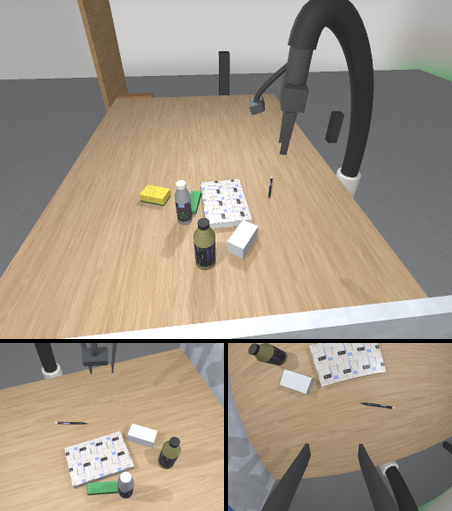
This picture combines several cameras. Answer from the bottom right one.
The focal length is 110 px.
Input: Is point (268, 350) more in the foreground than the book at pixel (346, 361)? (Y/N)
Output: Y
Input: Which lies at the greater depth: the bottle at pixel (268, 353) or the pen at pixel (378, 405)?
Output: The pen
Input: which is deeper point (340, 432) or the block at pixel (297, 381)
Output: Point (340, 432)
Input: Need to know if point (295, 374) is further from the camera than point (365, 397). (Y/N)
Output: N
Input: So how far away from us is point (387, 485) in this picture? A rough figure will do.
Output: About 1710 millimetres
